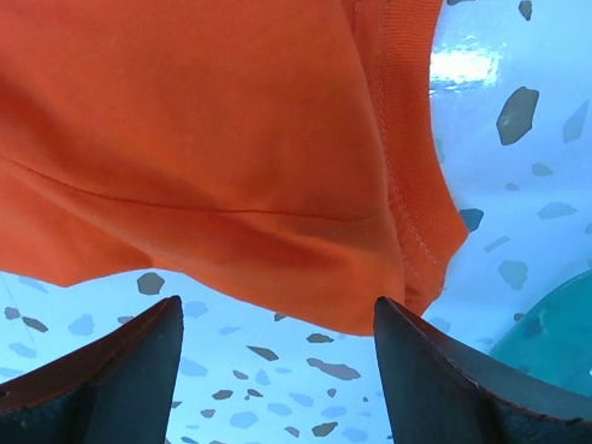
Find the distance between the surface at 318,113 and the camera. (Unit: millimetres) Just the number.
153

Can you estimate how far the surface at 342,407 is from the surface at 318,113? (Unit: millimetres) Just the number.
186

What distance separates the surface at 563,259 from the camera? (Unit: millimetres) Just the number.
201

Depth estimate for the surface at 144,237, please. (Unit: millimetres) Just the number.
167

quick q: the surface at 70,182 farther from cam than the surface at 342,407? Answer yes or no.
No.

